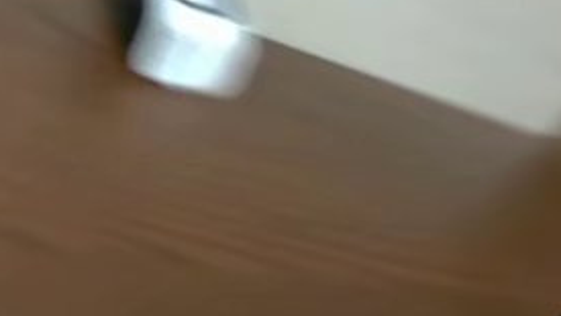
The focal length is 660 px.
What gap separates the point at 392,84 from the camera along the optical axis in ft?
2.965

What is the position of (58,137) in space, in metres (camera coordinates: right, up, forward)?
(-0.138, 0.013, 0.401)

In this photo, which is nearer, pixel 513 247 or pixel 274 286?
pixel 274 286

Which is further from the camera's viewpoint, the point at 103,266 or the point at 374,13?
the point at 374,13

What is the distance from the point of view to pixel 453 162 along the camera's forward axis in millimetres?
808

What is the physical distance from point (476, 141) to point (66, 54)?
0.621 meters

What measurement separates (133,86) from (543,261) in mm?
473

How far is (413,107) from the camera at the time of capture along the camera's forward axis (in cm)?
88.7

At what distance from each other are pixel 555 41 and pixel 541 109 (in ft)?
0.460

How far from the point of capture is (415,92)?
93.6 cm

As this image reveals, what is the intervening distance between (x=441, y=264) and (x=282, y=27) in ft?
1.073

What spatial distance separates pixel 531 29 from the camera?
3.072ft

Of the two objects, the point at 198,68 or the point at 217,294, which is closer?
the point at 217,294

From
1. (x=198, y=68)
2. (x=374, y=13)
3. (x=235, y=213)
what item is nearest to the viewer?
(x=235, y=213)

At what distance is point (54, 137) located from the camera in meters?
0.398

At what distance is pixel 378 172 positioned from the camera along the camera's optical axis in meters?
0.649

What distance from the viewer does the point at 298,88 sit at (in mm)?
699

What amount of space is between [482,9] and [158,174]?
0.586 m

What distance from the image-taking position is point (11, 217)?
1.082 feet

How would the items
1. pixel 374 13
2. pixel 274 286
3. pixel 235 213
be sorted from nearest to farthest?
1. pixel 274 286
2. pixel 235 213
3. pixel 374 13

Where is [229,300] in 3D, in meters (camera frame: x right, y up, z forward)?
(-0.030, -0.081, 0.382)

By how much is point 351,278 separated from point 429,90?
520 millimetres

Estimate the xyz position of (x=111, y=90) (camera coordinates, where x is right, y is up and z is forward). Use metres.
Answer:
(-0.125, 0.050, 0.478)
